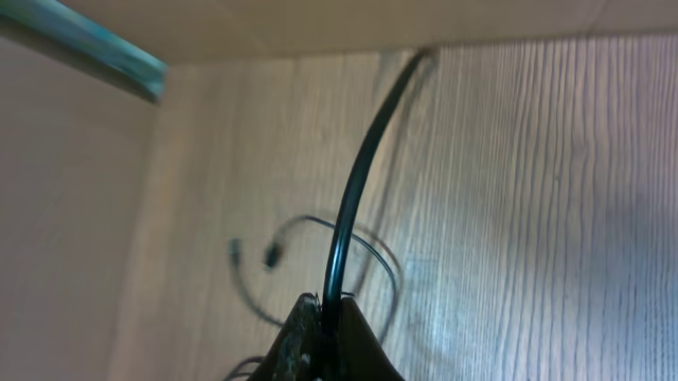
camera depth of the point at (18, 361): 42.7 centimetres.
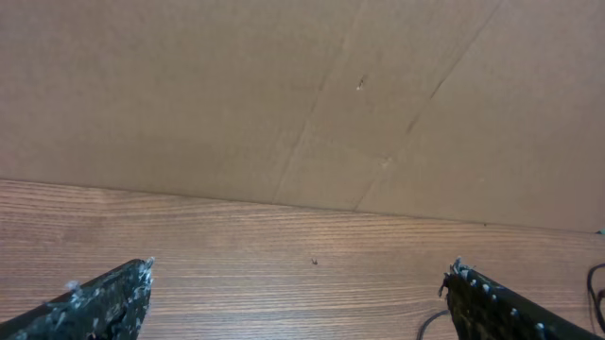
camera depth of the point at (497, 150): 47.5 centimetres.
